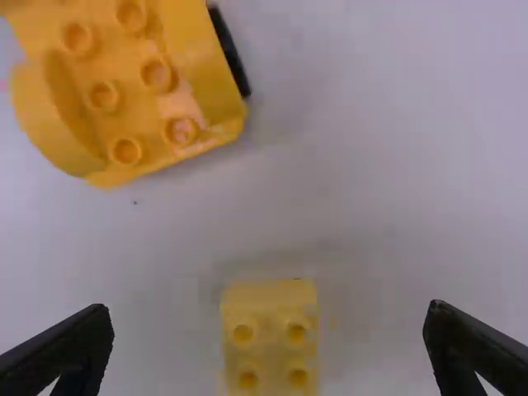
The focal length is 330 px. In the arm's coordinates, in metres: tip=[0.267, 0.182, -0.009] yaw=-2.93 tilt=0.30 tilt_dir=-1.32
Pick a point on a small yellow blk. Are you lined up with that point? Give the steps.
Small yellow blk: pixel (271, 339)
Going straight down, the gripper lands at: (267, 312)
Error right in the picture ≈ 0.001 m
Error up in the picture ≈ -0.008 m
Picture right, in the arm's axes = (cos(yaw), sin(yaw)) = (cos(-2.93), sin(-2.93)) = (-0.978, -0.210)
Picture up, in the arm's axes = (-sin(yaw), cos(yaw)) = (0.210, -0.978)
Move = error right · picture right + error up · picture up = 0.001 · (-0.978, -0.210) + (-0.008) · (0.210, -0.978) = (-0.003, 0.008) m
Goal = tip + move = (0.267, 0.182) + (-0.003, 0.008) = (0.264, 0.190) m
Length of the move = √((-0.003)² + 0.008²) = 0.009 m
Lined up (within 0.02 m)? 0.009 < 0.02, so yes
